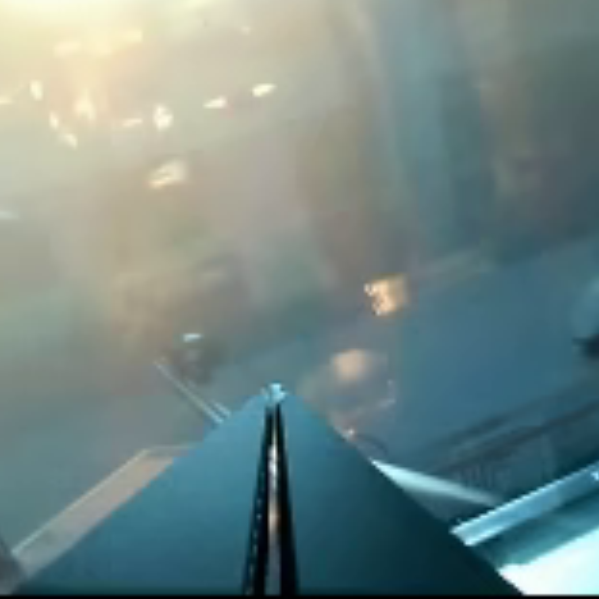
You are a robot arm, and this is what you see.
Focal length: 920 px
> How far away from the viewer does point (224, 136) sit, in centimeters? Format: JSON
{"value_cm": 37.3}
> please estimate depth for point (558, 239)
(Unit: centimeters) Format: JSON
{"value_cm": 44.7}
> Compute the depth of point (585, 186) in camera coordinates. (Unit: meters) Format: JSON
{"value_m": 0.448}
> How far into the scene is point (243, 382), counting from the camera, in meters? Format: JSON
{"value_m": 0.395}
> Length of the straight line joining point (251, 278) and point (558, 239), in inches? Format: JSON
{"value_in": 6.2}
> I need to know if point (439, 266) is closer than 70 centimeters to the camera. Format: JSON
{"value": true}
